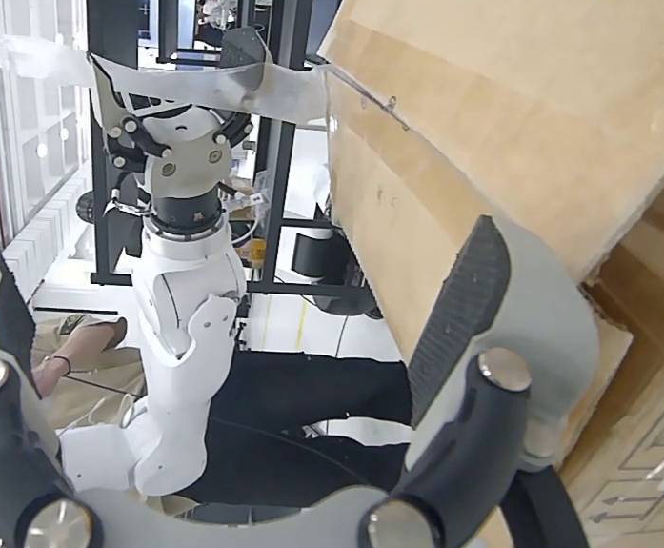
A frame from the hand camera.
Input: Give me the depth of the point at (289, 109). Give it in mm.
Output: 344 millimeters.
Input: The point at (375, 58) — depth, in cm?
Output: 26.7 centimeters.
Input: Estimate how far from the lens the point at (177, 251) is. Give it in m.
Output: 0.374 meters.
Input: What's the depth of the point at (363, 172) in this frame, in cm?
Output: 29.8 centimeters.
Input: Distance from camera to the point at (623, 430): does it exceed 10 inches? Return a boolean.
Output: False
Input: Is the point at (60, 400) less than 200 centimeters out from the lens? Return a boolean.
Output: True
